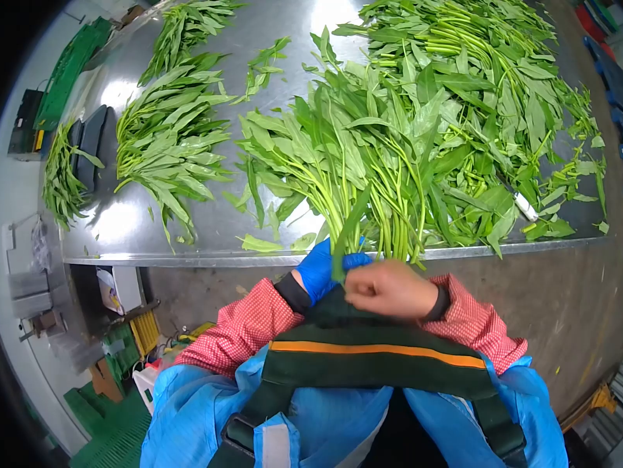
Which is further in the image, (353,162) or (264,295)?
(353,162)

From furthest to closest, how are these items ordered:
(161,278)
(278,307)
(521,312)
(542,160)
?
(161,278) > (521,312) > (542,160) > (278,307)

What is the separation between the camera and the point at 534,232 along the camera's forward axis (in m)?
0.38

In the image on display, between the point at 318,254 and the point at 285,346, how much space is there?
0.559 feet

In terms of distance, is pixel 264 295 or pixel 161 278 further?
pixel 161 278

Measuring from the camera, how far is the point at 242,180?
485 millimetres

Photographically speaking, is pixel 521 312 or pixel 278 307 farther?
pixel 521 312

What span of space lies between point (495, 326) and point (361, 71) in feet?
1.75

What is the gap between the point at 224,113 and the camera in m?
0.49

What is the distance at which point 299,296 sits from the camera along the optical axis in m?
0.34

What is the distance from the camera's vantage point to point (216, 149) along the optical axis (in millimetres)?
503

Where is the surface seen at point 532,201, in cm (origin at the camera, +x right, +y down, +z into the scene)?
(51.6, -8.5, 37.8)

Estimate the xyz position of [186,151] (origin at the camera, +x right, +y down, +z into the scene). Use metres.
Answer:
(-0.295, -0.190, 0.477)

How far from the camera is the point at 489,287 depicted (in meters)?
1.04

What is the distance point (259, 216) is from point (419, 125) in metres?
0.37

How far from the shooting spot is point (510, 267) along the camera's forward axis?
0.95 meters

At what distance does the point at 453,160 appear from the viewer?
379mm

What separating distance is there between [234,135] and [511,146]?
61.0cm

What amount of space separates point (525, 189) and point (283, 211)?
1.796 ft

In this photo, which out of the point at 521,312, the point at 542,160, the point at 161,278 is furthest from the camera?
the point at 161,278

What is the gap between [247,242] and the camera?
0.51 meters

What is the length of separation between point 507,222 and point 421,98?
1.052 feet

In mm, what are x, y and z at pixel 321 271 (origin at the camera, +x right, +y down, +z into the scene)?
(15, 53, 339)
